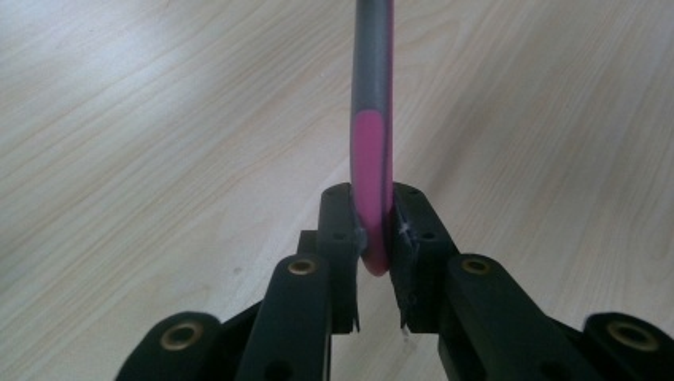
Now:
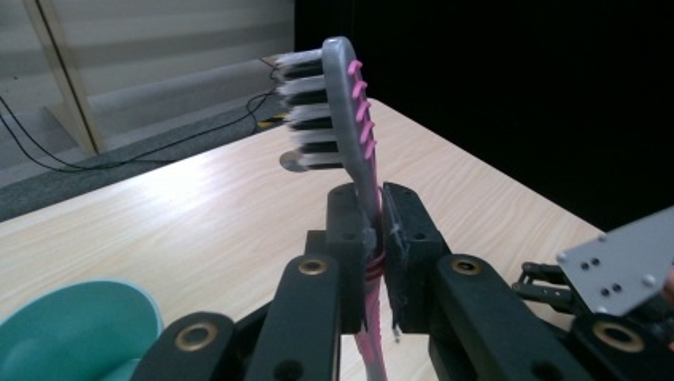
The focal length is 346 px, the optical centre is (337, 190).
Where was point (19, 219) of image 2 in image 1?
out of view
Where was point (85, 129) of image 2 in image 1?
out of view
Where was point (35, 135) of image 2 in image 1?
out of view
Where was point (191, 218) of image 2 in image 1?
out of view
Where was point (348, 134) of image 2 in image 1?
moved
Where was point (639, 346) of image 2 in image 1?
on the gripper
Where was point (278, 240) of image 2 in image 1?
[103, 26]
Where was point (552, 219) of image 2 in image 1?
out of view
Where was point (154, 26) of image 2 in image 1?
out of view
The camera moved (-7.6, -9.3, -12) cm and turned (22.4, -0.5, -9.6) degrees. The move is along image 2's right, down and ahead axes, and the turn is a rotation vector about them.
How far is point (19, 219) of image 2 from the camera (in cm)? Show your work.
Same point in image 1: out of view, so can't triangulate
Depth by eye ≈ 34.6 cm
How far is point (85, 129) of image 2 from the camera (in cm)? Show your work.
Same point in image 1: out of view, so can't triangulate
Depth by eye ≈ 130.8 cm
